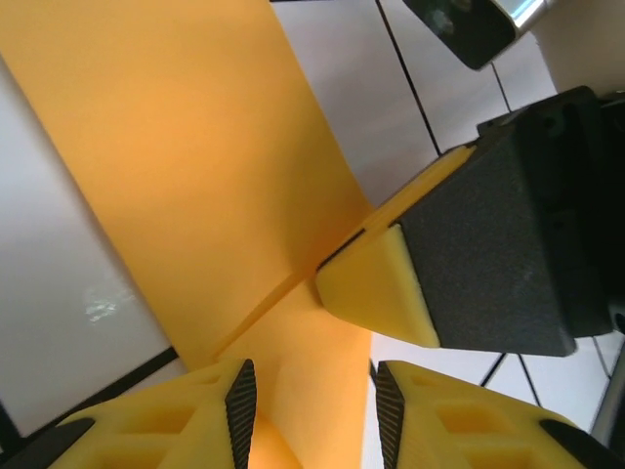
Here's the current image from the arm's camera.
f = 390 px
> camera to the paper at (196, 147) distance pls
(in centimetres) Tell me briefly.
Around 12.3 centimetres.
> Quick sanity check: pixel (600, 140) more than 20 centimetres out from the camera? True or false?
False
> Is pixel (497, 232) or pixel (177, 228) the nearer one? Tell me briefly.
Pixel (497, 232) is closest.
